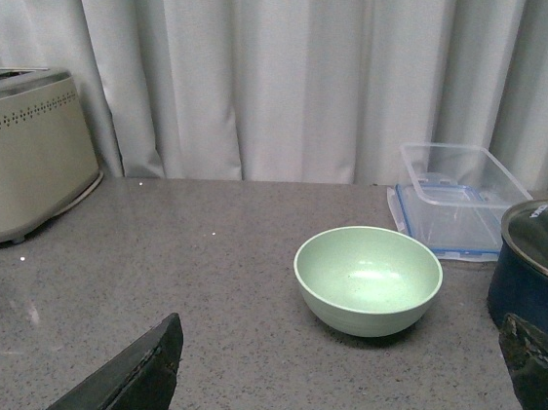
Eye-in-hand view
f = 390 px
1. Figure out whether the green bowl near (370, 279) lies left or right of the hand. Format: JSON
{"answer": "right"}
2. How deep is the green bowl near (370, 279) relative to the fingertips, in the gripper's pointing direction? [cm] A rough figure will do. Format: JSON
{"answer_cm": 26}
